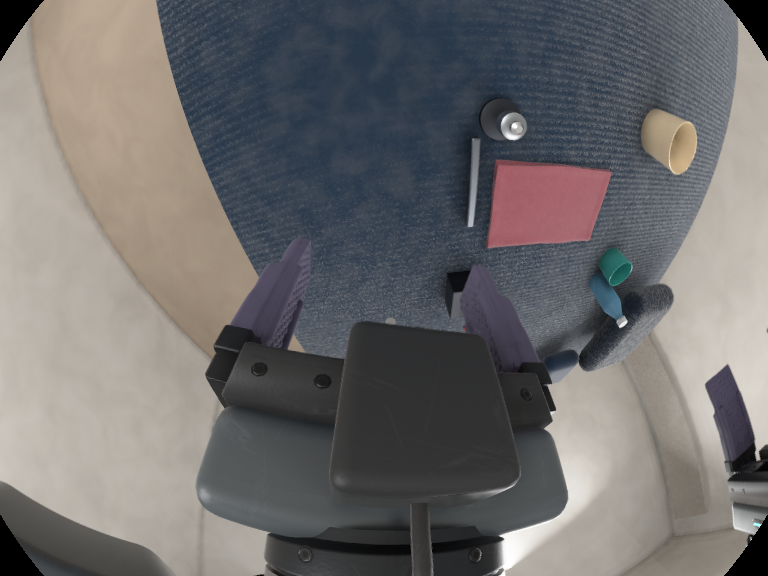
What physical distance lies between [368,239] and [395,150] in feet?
0.631

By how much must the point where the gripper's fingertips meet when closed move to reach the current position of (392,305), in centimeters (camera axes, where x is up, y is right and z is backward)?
(-5.5, 1.8, -53.6)

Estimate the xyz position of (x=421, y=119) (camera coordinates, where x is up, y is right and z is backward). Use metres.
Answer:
(0.268, 0.060, -0.367)

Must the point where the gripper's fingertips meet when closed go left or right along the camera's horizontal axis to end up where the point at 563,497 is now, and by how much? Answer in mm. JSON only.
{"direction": "right", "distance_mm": 42}

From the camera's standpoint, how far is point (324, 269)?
59.1 centimetres

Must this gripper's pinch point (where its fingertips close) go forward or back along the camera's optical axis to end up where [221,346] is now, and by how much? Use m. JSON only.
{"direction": "back", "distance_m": 0.081}

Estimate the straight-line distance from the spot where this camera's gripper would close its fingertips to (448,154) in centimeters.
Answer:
35.2

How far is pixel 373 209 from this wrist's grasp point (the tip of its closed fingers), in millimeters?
359

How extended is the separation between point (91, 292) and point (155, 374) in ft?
2.785

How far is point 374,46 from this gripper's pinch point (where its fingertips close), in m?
0.359

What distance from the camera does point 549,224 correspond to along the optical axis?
1.675ft

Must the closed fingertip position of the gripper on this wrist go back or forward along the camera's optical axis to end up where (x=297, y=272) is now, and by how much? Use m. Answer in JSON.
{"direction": "back", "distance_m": 0.038}

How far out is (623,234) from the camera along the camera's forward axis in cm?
53.7

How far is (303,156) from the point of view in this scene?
1.317 ft

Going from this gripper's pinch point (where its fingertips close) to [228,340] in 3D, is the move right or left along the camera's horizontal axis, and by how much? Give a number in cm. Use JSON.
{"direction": "left", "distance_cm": 5.6}

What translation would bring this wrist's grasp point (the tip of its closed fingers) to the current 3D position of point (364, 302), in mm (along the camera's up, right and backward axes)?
(-47, -53, -522)

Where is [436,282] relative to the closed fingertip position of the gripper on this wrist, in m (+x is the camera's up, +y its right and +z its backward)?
(0.003, 0.123, -0.483)

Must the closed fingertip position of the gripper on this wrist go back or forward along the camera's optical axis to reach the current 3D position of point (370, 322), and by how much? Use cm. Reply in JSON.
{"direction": "back", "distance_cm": 10.2}

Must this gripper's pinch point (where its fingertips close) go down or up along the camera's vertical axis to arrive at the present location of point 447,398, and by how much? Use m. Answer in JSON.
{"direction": "down", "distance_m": 0.029}

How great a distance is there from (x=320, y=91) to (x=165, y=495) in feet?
8.829
